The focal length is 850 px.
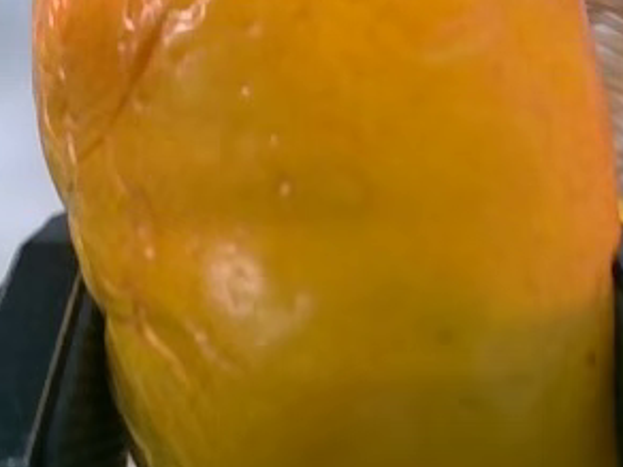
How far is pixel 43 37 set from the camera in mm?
67

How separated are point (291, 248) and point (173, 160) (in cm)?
1.1

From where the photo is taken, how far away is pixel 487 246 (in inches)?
2.48

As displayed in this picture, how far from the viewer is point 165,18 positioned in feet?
0.199

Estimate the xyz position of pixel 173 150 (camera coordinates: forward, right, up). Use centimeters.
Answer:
(6.2, -1.0, 0.6)

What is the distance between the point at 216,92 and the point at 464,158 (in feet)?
0.061

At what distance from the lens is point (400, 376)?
0.062m

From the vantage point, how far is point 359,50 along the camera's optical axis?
0.060 m

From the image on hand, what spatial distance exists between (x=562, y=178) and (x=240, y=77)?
0.026 m

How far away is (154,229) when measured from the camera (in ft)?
0.207

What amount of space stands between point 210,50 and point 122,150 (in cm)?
1.0

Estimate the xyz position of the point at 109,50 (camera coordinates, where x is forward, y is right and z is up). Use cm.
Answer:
(6.3, -1.5, 1.4)

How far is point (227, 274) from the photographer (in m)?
0.061

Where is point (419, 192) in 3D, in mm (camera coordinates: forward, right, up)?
(61, 8, 3)

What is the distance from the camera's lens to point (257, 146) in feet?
0.197

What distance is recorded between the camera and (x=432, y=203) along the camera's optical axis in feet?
0.201

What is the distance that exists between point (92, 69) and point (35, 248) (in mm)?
19
